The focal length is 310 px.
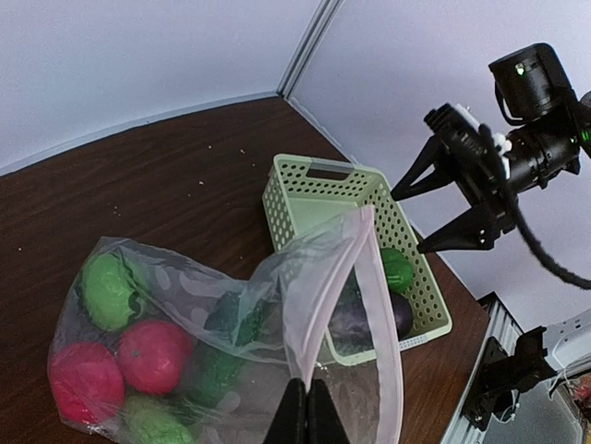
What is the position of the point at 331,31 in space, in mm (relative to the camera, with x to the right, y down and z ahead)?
(63, -442, 592)

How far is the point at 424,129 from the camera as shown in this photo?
0.571m

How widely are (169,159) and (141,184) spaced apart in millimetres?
69

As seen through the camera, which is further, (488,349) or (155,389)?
(488,349)

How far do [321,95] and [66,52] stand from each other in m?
0.543

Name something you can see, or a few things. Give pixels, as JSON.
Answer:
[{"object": "pale pink zipper strip", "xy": [366, 277]}]

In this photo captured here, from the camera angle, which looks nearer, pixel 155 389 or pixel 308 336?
pixel 308 336

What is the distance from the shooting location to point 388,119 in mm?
610

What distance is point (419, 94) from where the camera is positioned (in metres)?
0.545

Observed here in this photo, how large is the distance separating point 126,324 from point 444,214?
601 millimetres

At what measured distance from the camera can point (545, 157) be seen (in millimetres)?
224

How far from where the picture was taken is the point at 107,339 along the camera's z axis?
228 mm

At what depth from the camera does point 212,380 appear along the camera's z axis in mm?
241

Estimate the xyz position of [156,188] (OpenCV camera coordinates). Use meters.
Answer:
(-0.211, -0.062, 0.411)

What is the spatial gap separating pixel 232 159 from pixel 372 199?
0.832 feet

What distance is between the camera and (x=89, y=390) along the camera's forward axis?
190 mm

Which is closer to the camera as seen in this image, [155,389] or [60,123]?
[155,389]

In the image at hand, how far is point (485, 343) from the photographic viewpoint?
0.521 meters
